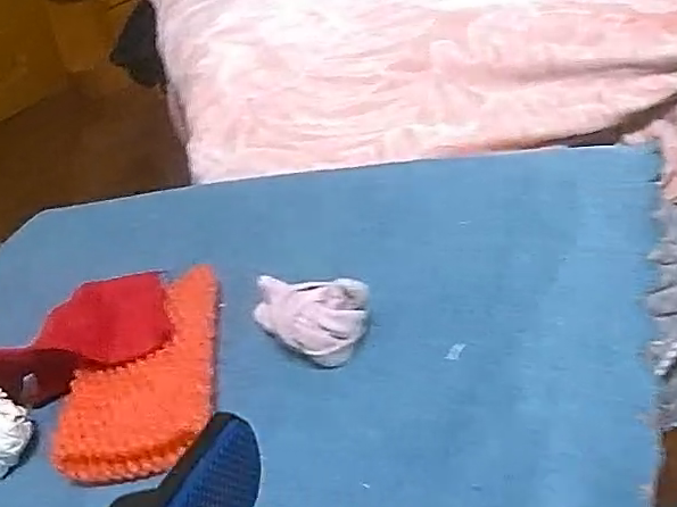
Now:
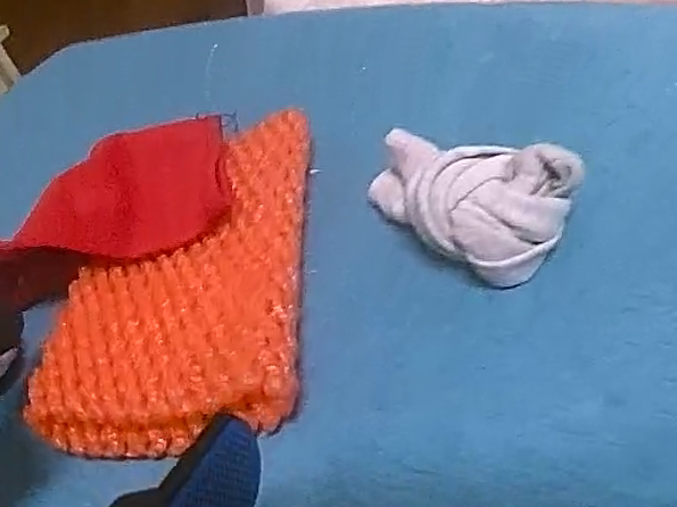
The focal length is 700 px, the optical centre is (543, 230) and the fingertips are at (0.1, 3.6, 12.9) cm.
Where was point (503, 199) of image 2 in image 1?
[320, 314]
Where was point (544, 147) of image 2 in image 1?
[343, 279]
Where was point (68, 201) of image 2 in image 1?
[64, 324]
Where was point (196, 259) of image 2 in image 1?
[150, 362]
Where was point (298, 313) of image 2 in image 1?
[213, 389]
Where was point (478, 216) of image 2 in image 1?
[307, 325]
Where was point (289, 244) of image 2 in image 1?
[206, 350]
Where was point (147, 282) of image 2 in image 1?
[120, 377]
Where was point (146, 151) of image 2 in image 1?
[111, 294]
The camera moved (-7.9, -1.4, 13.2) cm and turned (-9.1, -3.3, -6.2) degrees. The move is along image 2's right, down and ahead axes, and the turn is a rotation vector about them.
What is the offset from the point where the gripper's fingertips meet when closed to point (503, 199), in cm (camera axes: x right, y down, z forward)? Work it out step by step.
In image 1: (320, 314)
Lens distortion: too large to triangulate
Depth by eye ≈ 20.9 cm
Right of the camera = (x − centre x) × depth / focal length = (503 − 543) × 20.9 / 700 = -1.2 cm
Down from the camera = (y − centre y) × depth / focal length = (199 − 230) × 20.9 / 700 = -0.9 cm
From the fingertips = (right, down, depth) − fingertips = (-1.2, -0.9, 20.9) − (0.1, 3.6, 12.9) = (-1.3, -4.5, 8.0) cm
Is that point where the fingertips would close? no
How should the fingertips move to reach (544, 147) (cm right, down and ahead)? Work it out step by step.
In image 1: (343, 279)
Lens distortion: small
Without the rotation = (343, 279) rotated by (9.1, 3.3, 6.2) degrees = (387, 148)
Parallax in x = 387 − 544 = -157 px
Pixels from centre = 387 − 543 = -156 px
Depth = (focal length × move right − pixels from centre × move ahead) / parallax = (700 × (-7.9) − (-156) × 13.2) / (-157) = (-5530 − (-2059.2)) / (-157) = -3470.8 / (-157) = 22.1 cm
Right of the camera = (x − centre x) × depth / focal length = (544 − 543) × 22.1 / 700 = 0.0 cm
Down from the camera = (y − centre y) × depth / focal length = (147 − 230) × 22.1 / 700 = -2.6 cm
From the fingertips = (right, down, depth) − fingertips = (0.0, -2.6, 22.1) − (0.1, 3.6, 12.9) = (-0.1, -6.2, 9.2) cm
Is that point where the fingertips would close? no
